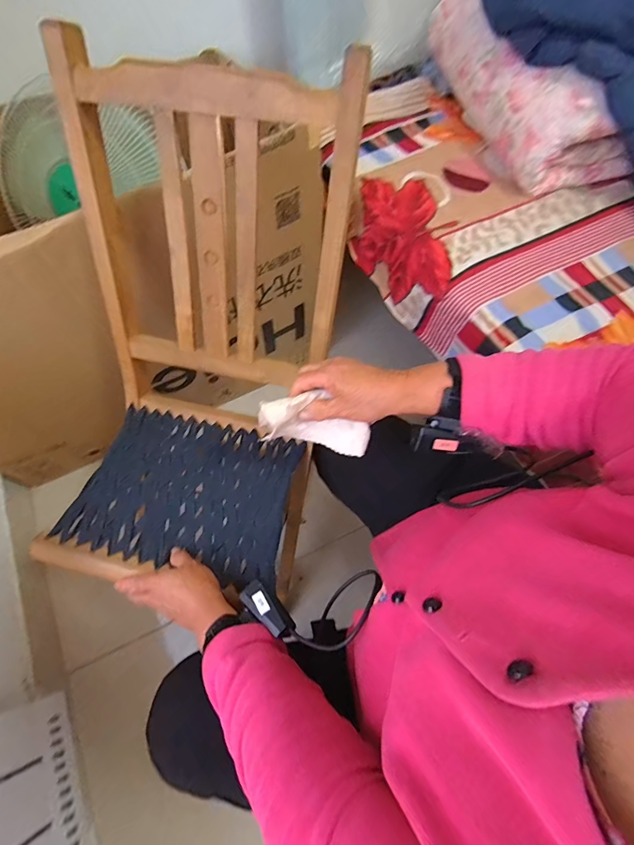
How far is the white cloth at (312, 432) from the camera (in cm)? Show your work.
Endpoints: (259, 409), (370, 431)
True size ≈ 13.3 cm
Size in pixels = √((370 - 259)² + (431 - 409)²) = 113 px
Focal length ≈ 400 px
Distance = focal length · true size / size in pixels = 400 · 13.3 / 113 = 47.1 cm
